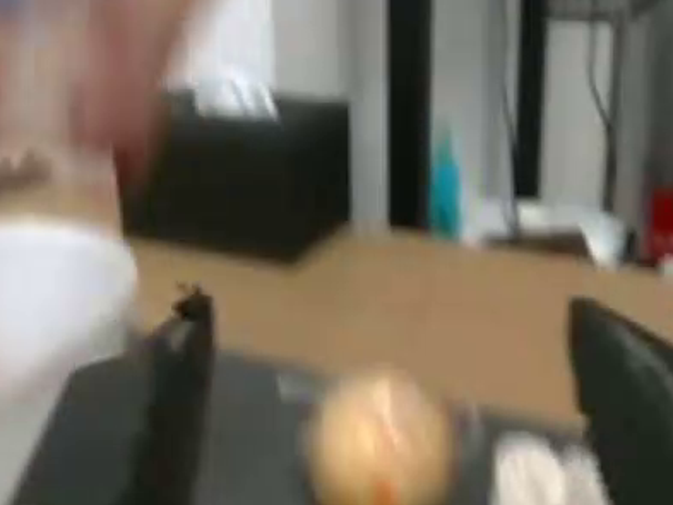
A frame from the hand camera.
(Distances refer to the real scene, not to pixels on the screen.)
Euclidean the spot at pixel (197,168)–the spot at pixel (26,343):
11.3 inches
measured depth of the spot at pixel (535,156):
60.1 inches
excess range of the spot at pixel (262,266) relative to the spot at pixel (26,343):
9.3 inches
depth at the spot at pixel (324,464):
16.6 inches
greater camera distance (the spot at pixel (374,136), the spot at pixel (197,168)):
the spot at pixel (374,136)
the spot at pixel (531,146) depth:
59.6 inches
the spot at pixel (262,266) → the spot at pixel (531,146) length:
34.2 inches
